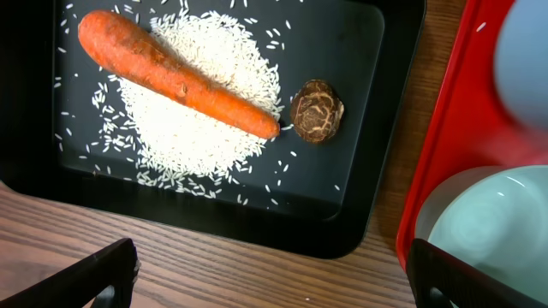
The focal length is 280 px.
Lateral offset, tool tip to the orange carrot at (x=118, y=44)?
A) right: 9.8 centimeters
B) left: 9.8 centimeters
B

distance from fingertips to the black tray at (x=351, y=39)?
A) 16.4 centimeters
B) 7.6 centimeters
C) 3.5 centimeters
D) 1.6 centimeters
A

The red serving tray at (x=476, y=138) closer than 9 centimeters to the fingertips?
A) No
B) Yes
A

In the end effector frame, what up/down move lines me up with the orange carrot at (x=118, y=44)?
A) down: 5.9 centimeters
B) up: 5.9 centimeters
B

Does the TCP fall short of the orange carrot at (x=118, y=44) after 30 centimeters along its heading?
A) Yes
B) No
B

